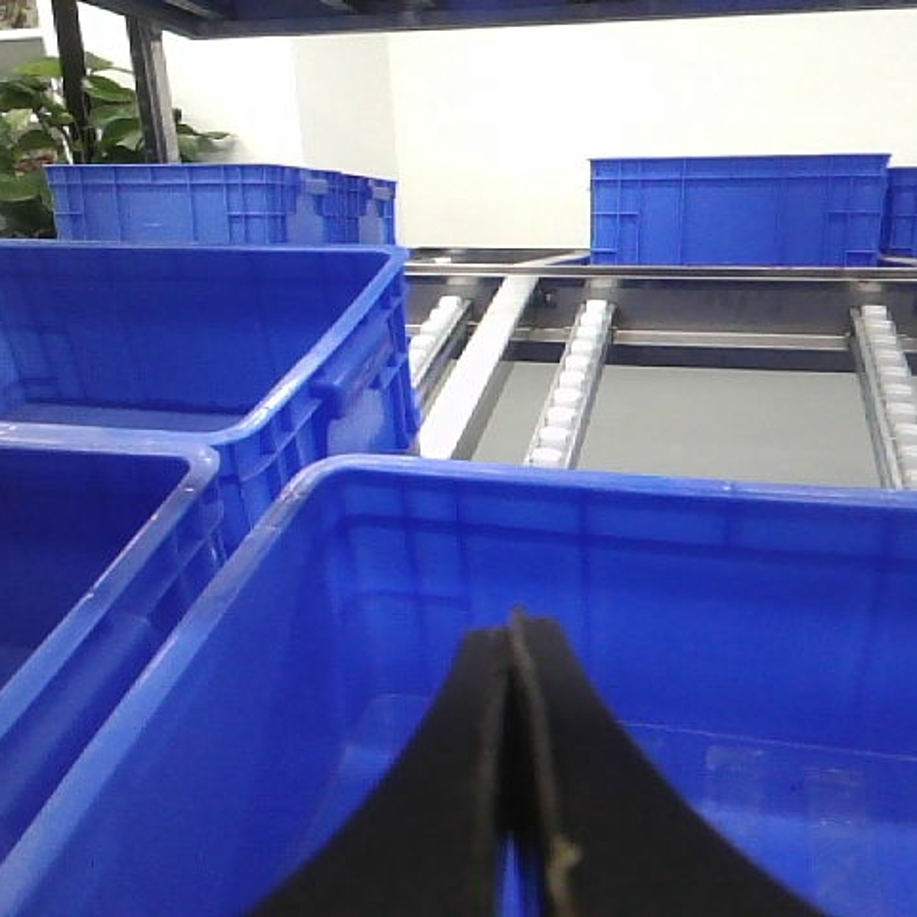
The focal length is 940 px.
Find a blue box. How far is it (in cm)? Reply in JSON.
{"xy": [216, 205], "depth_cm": 159.7}
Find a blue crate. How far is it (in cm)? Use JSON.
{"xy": [730, 209], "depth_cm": 143.1}
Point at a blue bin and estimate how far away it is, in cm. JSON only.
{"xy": [262, 354], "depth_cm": 85.0}
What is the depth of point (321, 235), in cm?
163.7
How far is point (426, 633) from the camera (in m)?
0.53
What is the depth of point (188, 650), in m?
0.37
